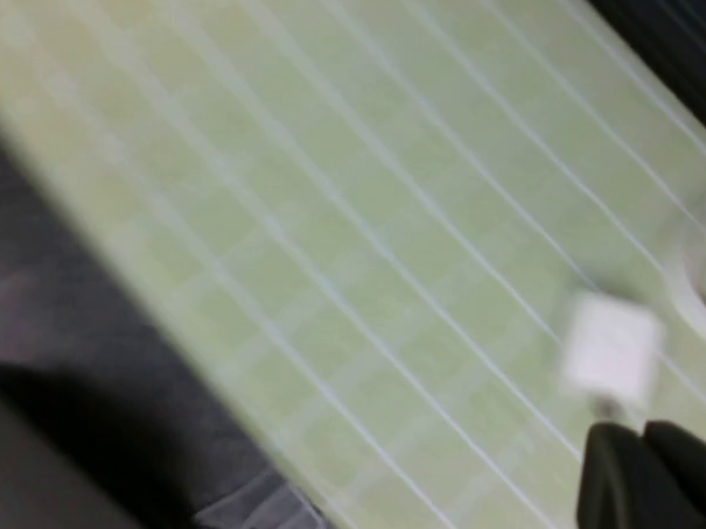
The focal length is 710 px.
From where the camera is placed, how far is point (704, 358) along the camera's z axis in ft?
1.475

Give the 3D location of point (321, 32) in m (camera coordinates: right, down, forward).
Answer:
(-0.020, -0.151, 0.467)

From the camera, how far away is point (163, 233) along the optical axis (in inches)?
16.75

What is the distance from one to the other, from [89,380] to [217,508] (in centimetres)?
29.8

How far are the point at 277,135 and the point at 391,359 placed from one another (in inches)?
6.20

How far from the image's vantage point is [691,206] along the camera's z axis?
0.474m

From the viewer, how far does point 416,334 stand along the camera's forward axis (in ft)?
1.409

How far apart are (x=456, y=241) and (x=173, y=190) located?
178mm

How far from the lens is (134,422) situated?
1.163 m

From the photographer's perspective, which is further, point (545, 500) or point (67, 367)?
point (67, 367)

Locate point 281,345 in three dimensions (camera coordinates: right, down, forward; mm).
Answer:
(-42, 48, 418)

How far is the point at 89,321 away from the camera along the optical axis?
1.182m

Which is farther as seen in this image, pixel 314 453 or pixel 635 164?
pixel 635 164

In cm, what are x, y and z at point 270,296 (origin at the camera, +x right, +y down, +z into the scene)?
(-5.0, 1.9, 42.4)

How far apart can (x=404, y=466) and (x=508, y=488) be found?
63 millimetres

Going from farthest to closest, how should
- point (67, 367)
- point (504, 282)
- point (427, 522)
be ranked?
point (67, 367) > point (504, 282) > point (427, 522)

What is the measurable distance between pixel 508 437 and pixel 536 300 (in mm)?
87

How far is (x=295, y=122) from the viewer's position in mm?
452

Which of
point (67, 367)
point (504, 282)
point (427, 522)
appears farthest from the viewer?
point (67, 367)

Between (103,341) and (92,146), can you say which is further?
(103,341)

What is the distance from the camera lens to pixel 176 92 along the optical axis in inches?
17.60

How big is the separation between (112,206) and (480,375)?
243mm

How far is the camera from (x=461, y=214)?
452 mm
